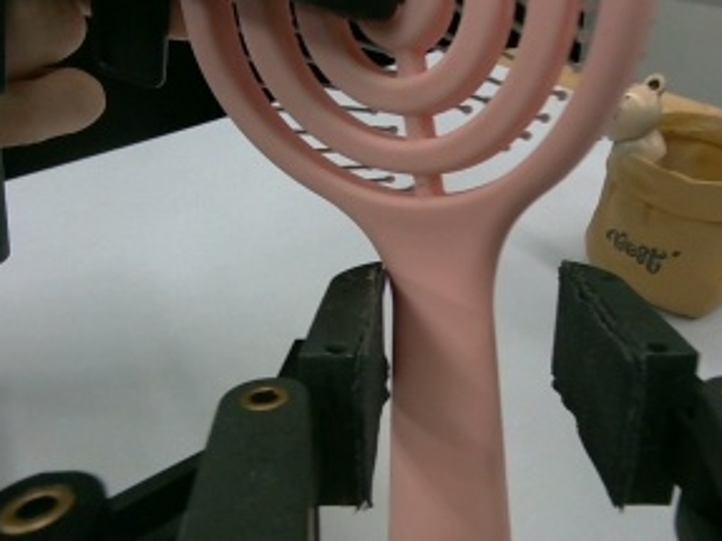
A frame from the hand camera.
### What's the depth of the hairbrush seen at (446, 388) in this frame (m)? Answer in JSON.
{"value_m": 0.08}

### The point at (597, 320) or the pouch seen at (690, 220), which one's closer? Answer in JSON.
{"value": "point at (597, 320)"}

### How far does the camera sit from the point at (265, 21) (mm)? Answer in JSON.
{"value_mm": 88}

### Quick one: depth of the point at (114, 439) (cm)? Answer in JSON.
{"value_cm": 26}

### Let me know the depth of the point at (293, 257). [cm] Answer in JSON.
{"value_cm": 35}

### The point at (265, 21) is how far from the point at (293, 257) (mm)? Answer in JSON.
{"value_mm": 268}

